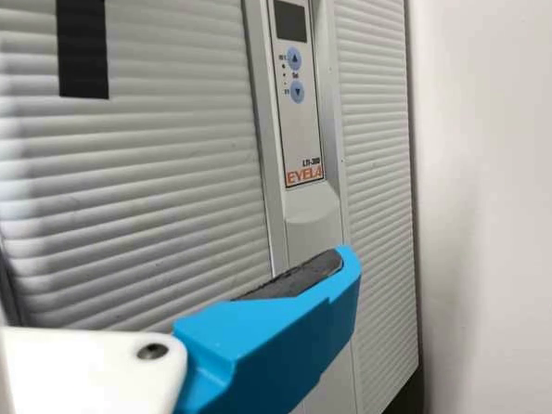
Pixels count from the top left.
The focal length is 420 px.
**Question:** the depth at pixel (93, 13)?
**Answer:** About 8.6 cm.

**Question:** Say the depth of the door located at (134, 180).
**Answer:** About 9.4 cm.

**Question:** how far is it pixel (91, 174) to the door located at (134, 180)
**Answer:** About 0.9 cm.

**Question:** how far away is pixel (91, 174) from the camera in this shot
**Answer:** About 8.9 cm.

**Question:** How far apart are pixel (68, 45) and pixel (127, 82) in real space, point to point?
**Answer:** About 1.3 cm.

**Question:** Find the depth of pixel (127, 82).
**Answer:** About 9.1 cm.

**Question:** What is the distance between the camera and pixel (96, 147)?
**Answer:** About 8.8 cm.

